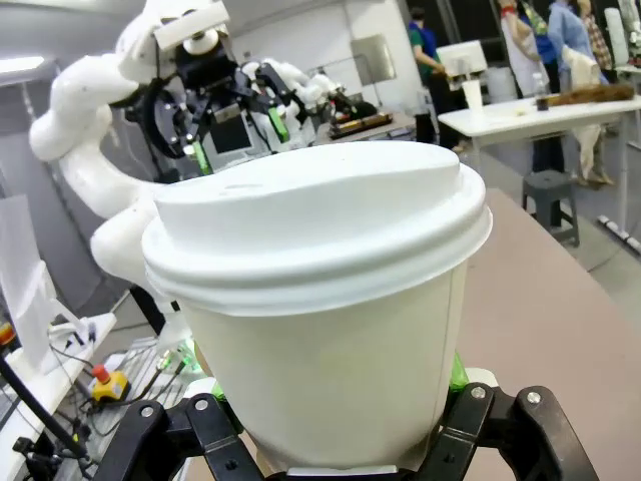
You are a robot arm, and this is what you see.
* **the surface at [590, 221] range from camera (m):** 2.1
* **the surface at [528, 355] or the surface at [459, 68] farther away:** surface at [459, 68]
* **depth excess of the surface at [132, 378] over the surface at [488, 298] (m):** 0.3
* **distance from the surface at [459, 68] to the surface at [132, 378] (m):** 4.9
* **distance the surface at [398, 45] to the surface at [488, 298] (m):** 6.3
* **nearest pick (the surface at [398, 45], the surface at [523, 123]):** surface at [523, 123]
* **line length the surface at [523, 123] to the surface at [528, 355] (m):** 1.3
